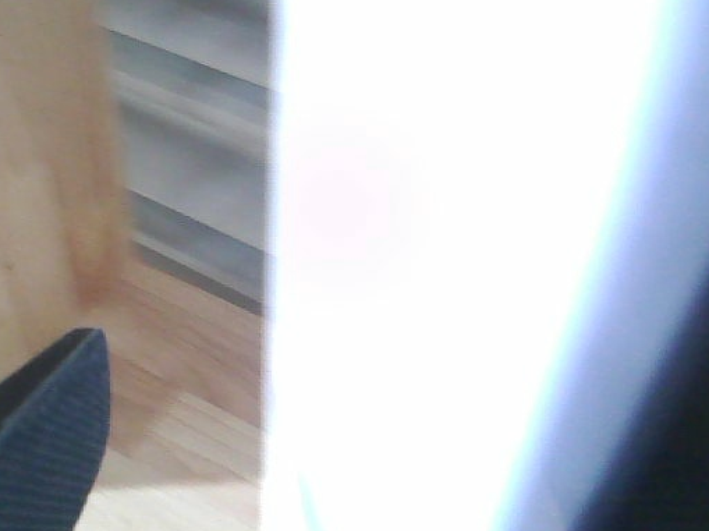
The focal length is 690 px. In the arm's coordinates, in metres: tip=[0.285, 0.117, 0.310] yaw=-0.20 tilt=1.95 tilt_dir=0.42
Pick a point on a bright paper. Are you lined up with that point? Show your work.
Bright paper: pixel (433, 170)
Spot straight below the gripper: (485, 458)
Offset right in the image ≈ 0.020 m (measured in the arm's xy plane; from this camera angle, the point appears left of the landing spot)
Offset up in the image ≈ -0.039 m (measured in the arm's xy plane; from this camera angle, the point appears above the landing spot)
Image right, in the arm's axes = (cos(yaw), sin(yaw)) = (cos(-0.20), sin(-0.20)) = (0.980, -0.199)
Image up, in the arm's axes = (-sin(yaw), cos(yaw)) = (0.199, 0.980)
Move = offset right × image right + offset up × image up = 0.020 × (0.980, -0.199) + (-0.039) × (0.199, 0.980) = (0.012, -0.042) m
New position = tip + move = (0.285, 0.117) + (0.012, -0.042) = (0.297, 0.075) m
Length of the move = √(0.012² + (-0.042)²) = 0.044 m
Lined up (within 0.02 m)? 0.044 ≥ 0.02, so no
